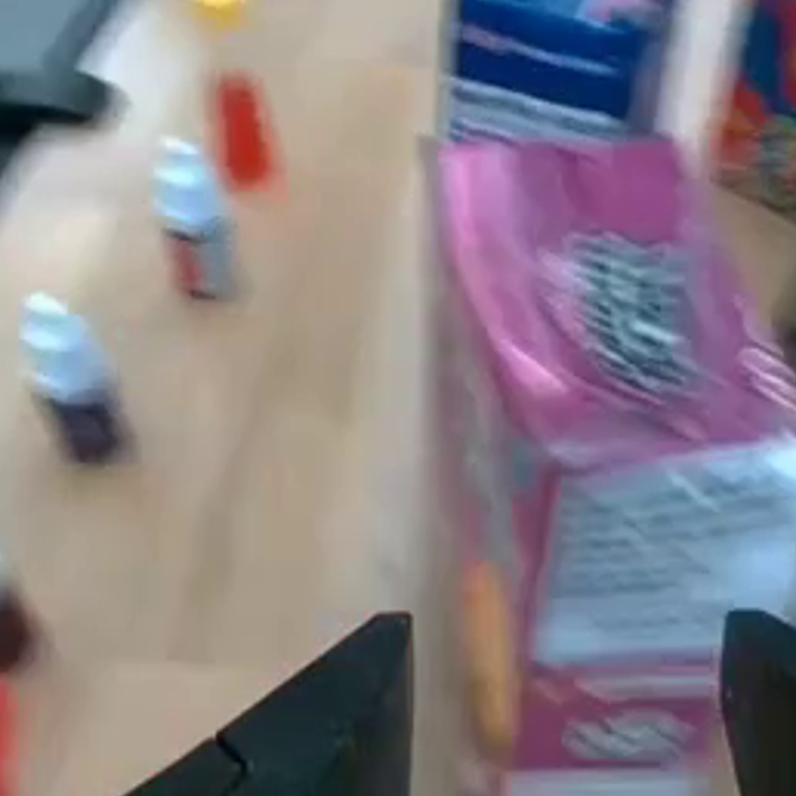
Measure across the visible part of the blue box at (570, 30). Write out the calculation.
True size ≈ 4.4 cm
Opposite edges: (445, 30), (667, 30)
Size in pixels = 667 - 445 = 222 px
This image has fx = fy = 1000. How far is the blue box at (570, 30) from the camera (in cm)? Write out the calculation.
Distance = focal length × true size / size in pixels = 1000 × 4.4 / 222 = 19.8 cm
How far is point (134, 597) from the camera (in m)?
0.244
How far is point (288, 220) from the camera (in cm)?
34.3
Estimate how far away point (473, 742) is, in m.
0.191
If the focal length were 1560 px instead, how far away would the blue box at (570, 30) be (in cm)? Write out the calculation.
Distance = focal length × true size / size in pixels = 1560 × 4.4 / 222 = 30.9 cm
